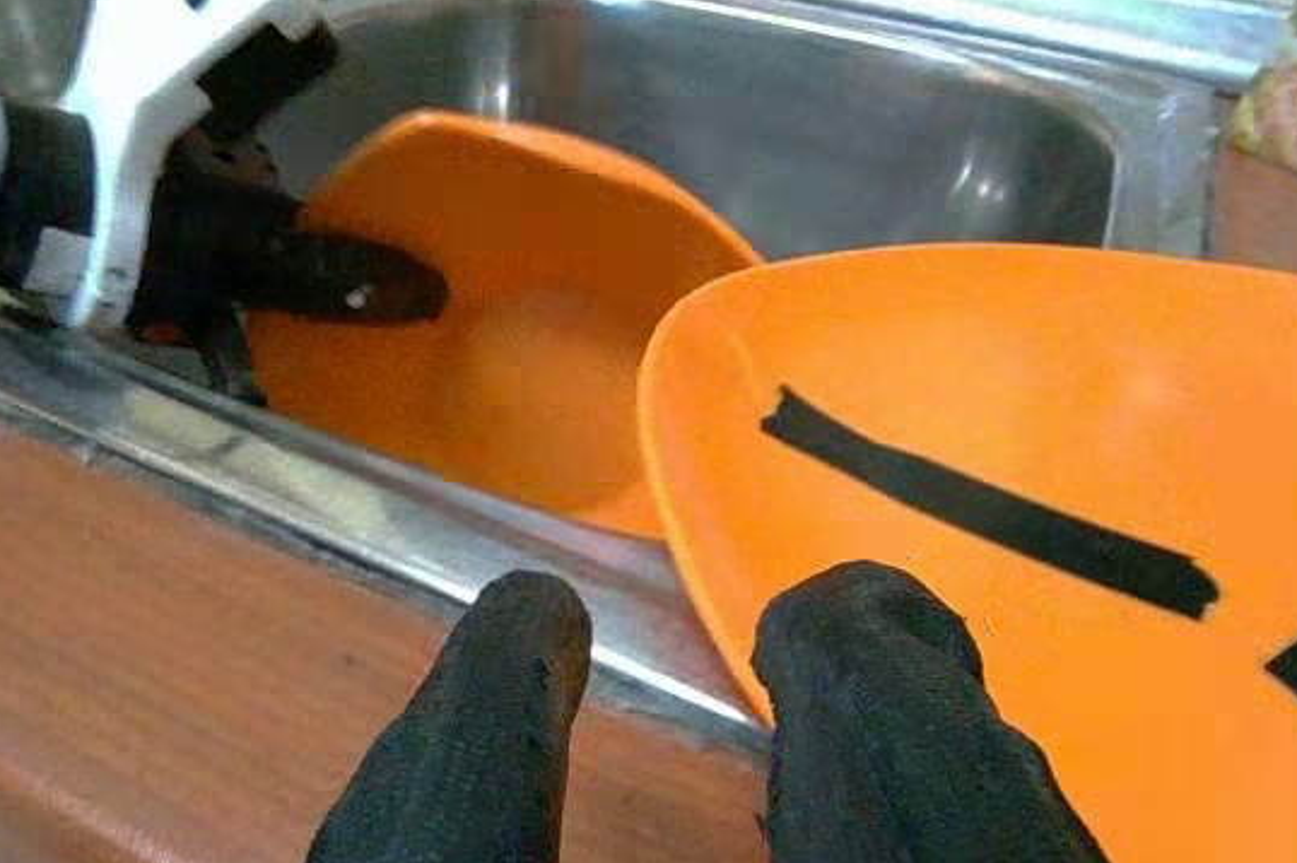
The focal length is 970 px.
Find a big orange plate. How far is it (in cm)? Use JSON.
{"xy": [943, 365], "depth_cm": 22.6}
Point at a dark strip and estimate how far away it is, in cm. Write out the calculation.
Position in the image: (1045, 533)
Opposite edges: (773, 416), (1211, 600)
Apparent size = √((1211 − 773)² + (600 − 416)²) = 475 px
Actual size ≈ 9.2 cm
Distance from the camera = focal length × actual size / apparent size = 970 × 9.2 / 475 = 18.8 cm
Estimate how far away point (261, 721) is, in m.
0.166
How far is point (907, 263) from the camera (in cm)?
24.3
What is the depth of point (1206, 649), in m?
0.178
